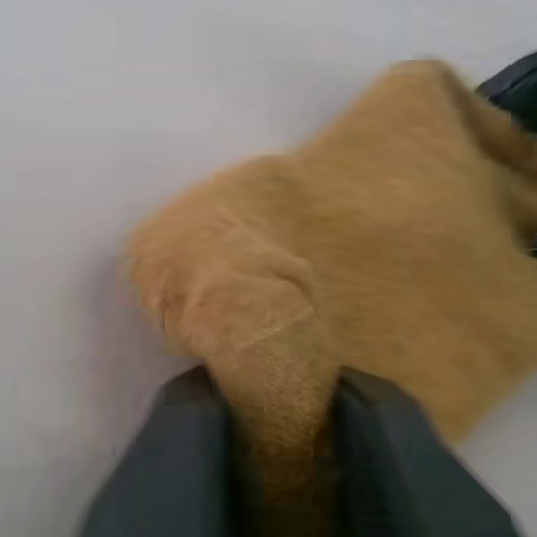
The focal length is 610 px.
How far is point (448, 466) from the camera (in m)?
0.068
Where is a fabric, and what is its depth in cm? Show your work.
Pixel: (366, 247)
Endpoints: (241, 165), (481, 417)
Size in pixels = √((481 − 241)² + (417 − 165)²) = 348 px
Physical size ≈ 7.0 cm
Depth = focal length × physical size / size in pixels = 610 × 7.0 / 348 = 12.3 cm
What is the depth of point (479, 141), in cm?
16.6
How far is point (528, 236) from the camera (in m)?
0.163
